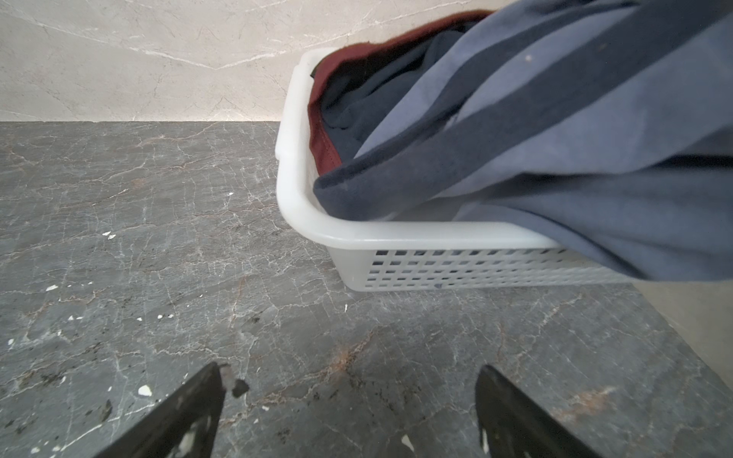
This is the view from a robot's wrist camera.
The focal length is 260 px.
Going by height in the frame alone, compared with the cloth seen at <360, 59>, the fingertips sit lower.
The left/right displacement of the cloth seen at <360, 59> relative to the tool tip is 0.6 centimeters to the right.
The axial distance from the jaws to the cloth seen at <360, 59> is 10.7 centimeters.
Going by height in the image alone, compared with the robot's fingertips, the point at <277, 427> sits lower.
